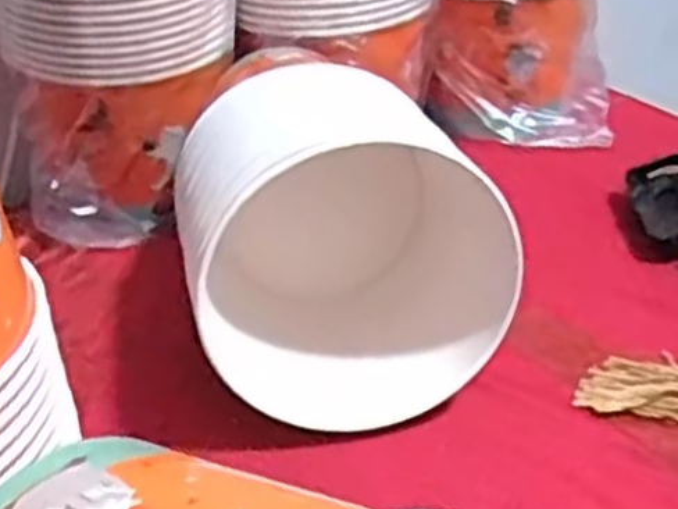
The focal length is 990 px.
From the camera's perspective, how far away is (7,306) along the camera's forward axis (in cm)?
37.4

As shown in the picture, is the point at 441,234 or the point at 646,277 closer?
the point at 441,234

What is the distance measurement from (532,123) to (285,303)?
1.090 ft

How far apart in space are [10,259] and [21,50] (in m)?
0.35

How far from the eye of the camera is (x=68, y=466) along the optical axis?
33.9 centimetres

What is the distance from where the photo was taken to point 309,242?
0.63 meters

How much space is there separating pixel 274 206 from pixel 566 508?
252 millimetres

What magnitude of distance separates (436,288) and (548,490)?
0.17 metres

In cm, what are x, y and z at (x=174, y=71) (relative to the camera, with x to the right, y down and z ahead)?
(-11.6, -12.9, 70.5)

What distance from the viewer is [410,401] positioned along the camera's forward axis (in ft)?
1.77

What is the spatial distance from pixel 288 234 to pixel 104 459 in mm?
303

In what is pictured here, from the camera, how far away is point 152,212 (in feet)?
2.50

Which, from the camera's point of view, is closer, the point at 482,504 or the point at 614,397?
the point at 482,504

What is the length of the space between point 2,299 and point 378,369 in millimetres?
246

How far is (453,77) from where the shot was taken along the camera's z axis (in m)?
0.87

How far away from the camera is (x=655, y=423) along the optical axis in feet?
1.76

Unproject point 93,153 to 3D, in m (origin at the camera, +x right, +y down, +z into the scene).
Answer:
(-0.179, -0.074, 0.730)

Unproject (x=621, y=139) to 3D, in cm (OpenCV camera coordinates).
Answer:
(24.4, -9.9, 85.1)

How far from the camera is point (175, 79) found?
709mm

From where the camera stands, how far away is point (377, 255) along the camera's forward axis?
628mm

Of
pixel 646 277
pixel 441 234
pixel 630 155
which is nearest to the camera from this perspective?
pixel 441 234

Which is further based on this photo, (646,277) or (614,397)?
(646,277)

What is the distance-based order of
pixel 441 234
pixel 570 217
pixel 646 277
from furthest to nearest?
pixel 570 217 > pixel 646 277 > pixel 441 234
